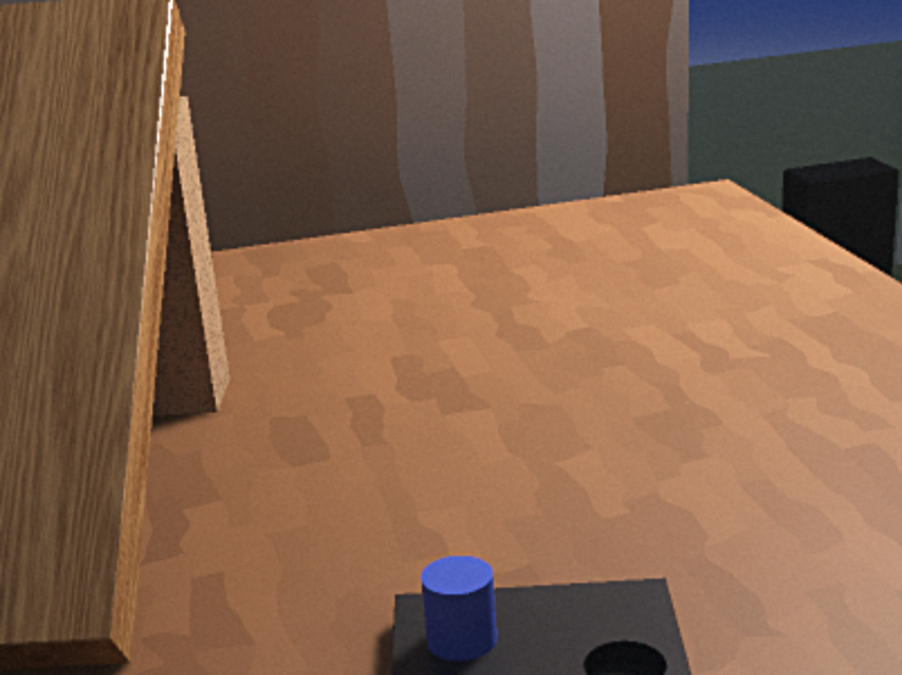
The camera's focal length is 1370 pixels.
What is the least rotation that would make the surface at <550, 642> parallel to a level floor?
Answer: About 0 degrees
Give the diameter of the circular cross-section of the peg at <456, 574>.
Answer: About 2.0 centimetres
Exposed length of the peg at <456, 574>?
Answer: About 2.2 centimetres
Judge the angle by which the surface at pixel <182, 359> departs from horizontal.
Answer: About 90 degrees
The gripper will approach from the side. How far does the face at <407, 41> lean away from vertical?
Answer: About 0 degrees
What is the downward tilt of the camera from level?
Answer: About 22 degrees
